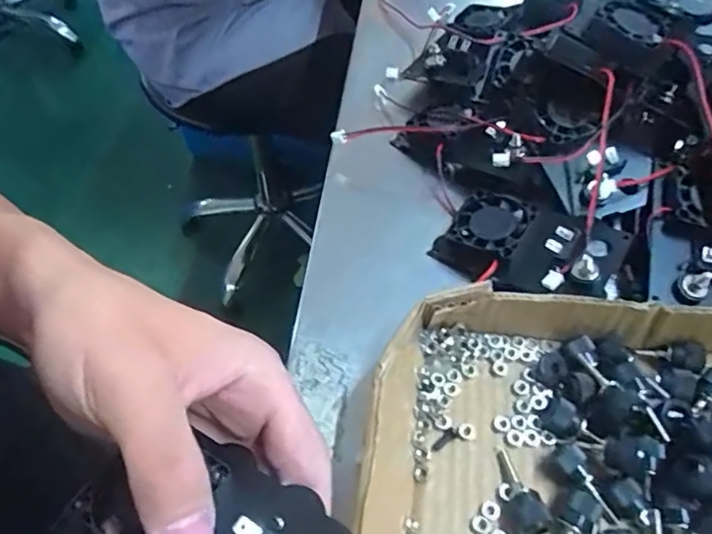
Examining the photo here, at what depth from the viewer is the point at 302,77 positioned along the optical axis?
0.692 m

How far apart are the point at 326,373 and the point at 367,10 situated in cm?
31.8

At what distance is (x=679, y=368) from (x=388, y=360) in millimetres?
134

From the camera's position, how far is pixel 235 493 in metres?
0.189

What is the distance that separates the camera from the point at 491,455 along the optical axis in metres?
0.249

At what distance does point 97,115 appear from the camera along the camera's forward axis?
172.4cm

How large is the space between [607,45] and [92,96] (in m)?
1.744

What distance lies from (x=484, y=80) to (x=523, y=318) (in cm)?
17.0

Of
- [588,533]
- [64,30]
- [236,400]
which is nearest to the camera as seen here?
[236,400]

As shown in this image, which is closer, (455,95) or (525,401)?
(525,401)

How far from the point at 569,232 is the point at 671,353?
0.074 metres

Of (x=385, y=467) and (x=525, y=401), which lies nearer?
(x=385, y=467)

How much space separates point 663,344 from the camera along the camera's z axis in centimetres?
26.3

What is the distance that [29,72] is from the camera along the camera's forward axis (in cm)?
166.7

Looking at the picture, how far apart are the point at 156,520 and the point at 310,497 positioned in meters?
0.052

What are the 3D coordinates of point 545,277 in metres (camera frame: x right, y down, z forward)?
(0.095, 0.005, 0.279)

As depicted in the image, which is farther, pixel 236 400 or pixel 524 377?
pixel 524 377

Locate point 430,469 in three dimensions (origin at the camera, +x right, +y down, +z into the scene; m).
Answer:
(0.033, 0.089, 0.245)

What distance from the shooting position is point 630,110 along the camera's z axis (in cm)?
31.0

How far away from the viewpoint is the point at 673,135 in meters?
0.318

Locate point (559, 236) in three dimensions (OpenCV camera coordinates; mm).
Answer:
(105, -16, 286)

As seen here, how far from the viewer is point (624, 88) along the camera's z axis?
0.297 m

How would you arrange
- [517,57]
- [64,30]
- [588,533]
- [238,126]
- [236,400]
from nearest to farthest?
[236,400] → [588,533] → [517,57] → [238,126] → [64,30]
